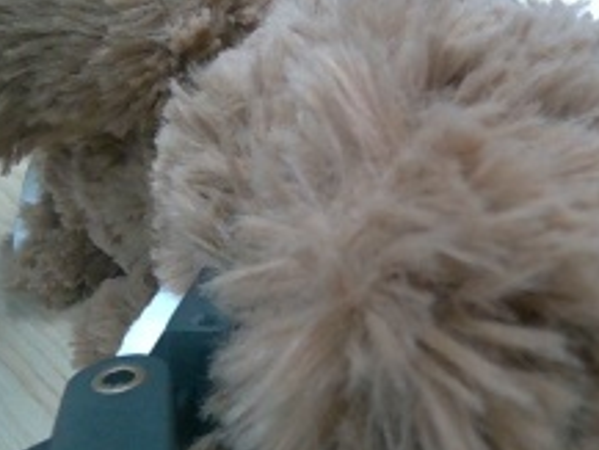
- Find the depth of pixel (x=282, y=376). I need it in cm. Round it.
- ~7 centimetres.
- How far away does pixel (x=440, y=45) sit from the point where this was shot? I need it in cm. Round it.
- ~9 centimetres.
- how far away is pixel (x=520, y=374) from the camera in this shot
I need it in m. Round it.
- ~0.06 metres.
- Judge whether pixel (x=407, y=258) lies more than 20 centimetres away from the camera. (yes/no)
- No.
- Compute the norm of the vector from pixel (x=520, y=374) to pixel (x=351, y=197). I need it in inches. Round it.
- ~1 inch.
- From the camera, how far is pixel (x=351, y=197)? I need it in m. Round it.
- ~0.08 metres.
